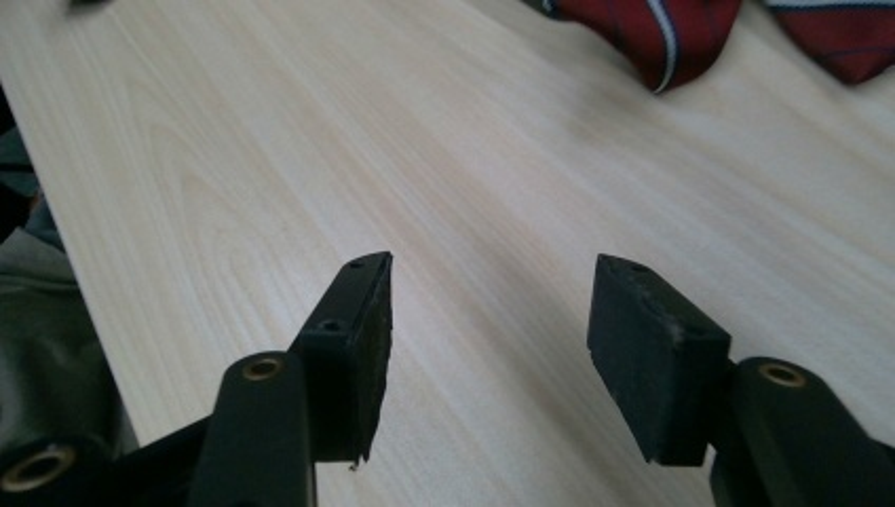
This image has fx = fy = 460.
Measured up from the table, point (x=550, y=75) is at 0 cm.
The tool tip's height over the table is 4 cm.
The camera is 15 cm above the table.
